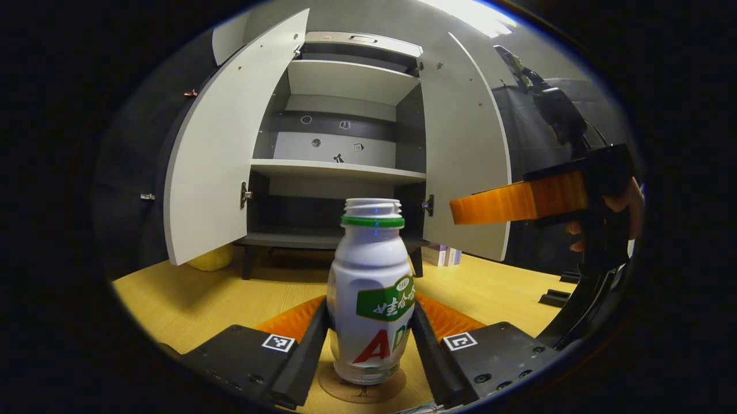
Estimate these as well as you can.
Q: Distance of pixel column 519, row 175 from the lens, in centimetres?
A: 79.6 cm
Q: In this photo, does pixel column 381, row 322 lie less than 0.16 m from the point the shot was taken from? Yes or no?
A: yes
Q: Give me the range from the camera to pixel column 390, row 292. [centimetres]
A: 8.7 cm
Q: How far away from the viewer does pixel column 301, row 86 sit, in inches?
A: 22.6 in
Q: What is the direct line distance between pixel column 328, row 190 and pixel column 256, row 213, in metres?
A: 0.285 m
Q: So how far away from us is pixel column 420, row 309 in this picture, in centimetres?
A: 10.7 cm
